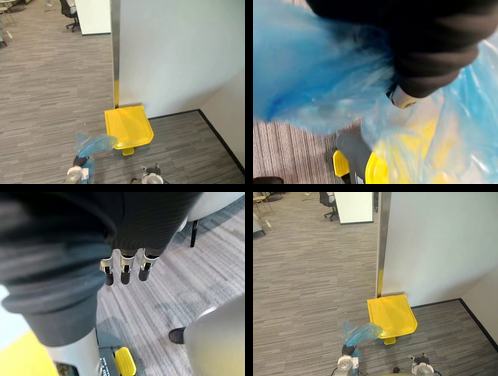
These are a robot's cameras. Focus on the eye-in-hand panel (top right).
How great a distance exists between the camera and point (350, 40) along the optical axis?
65mm

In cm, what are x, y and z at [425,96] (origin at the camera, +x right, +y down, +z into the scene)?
(3.4, 0.1, 8.5)

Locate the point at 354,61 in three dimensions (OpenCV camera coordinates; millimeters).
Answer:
(-15, -21, 73)

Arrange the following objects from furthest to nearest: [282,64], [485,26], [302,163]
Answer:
[302,163] → [282,64] → [485,26]

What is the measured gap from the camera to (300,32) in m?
0.056

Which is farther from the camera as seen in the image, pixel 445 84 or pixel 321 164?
pixel 321 164

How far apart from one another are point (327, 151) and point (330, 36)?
2.231ft

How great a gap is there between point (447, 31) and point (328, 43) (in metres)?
0.056

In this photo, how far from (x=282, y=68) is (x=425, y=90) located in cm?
8.3

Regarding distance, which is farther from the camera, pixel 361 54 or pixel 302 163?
pixel 302 163

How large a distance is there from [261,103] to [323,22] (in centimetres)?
6.4

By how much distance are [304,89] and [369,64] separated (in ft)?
0.143

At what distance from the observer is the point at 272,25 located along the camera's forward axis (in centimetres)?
5.0

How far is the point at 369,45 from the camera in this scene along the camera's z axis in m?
0.069

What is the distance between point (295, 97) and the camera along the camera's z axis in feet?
0.234

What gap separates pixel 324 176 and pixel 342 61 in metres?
0.720

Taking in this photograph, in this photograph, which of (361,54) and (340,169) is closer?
(361,54)

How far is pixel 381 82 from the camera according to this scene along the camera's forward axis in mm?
90

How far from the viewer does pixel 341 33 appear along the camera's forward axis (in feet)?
0.203

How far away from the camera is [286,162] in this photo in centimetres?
51.6

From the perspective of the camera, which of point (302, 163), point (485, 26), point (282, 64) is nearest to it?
point (485, 26)

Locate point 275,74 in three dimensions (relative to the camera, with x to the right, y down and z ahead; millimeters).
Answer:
(-58, -12, 65)

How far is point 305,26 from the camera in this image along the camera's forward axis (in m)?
0.056
